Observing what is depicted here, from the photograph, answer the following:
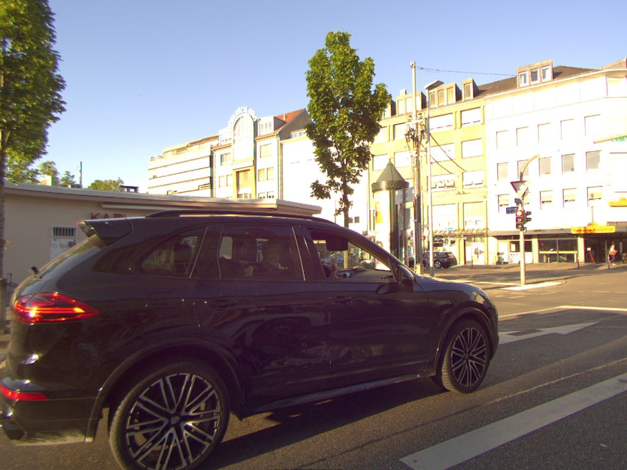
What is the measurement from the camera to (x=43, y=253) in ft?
7.87

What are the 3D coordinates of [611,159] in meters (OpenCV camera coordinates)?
(25.98, -6.32, 34.11)

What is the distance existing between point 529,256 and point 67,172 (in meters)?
45.9

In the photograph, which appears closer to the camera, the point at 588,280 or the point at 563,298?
the point at 563,298

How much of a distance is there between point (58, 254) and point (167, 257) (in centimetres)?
62

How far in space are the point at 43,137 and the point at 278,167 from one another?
152ft

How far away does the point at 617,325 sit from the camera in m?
7.14

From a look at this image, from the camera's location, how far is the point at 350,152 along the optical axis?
11.8 meters

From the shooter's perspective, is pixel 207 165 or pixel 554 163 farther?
pixel 207 165

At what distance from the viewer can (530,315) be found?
8243 millimetres

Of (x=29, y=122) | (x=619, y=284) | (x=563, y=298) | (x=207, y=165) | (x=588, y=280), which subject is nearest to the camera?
(x=29, y=122)

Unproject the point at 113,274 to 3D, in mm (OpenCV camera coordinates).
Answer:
(-1249, 237, 2387)

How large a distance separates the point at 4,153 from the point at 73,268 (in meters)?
8.41

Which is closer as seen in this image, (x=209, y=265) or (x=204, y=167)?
(x=209, y=265)

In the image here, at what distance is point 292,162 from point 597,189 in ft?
112

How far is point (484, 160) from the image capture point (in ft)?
130

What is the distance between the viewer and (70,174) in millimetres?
37737

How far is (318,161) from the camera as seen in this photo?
45.0 feet

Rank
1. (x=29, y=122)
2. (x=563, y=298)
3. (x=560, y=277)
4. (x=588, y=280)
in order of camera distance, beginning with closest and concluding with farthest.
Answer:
(x=29, y=122) → (x=563, y=298) → (x=588, y=280) → (x=560, y=277)

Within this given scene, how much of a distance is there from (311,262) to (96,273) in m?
2.37

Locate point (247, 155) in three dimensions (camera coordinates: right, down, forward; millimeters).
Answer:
(-9739, -11196, 56496)

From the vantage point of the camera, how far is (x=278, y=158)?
54052mm

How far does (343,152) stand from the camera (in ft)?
38.7
